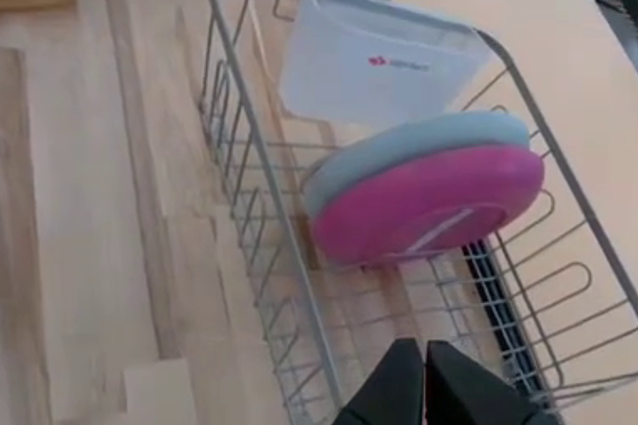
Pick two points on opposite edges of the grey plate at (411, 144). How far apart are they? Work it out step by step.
Physical size ≈ 16.6 cm
Opposite edges: (304, 187), (516, 118)
Apparent size = √((516 − 304)² + (187 − 118)²) = 223 px
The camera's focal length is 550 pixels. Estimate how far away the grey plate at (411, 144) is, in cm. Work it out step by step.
Depth = focal length × physical size ÷ apparent size = 550 × 16.6 ÷ 223 = 40.9 cm
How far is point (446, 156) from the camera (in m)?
0.374
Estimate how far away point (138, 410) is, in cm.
36.2
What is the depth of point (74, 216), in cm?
40.2
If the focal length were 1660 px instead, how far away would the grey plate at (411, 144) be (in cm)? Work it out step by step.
Depth = focal length × physical size ÷ apparent size = 1660 × 16.6 ÷ 223 = 123.6 cm
